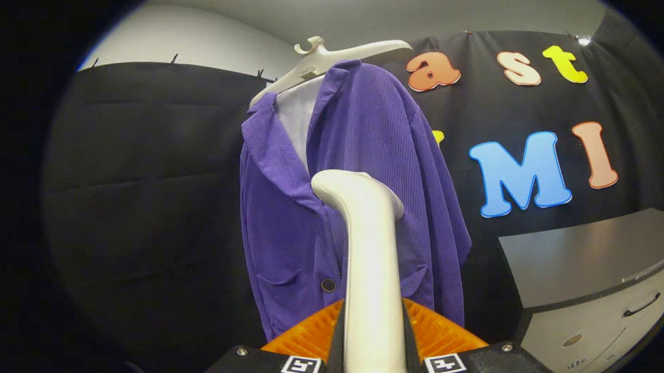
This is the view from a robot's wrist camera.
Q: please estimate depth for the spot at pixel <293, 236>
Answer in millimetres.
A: Around 341 millimetres.
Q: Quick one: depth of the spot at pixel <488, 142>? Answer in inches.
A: Around 26.4 inches.
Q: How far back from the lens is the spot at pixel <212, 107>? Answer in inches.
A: Around 37.8 inches.
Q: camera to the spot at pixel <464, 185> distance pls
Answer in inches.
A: Around 28.5 inches.
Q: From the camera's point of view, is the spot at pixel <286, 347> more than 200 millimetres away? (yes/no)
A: No.
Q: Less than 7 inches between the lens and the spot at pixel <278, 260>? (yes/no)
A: No.
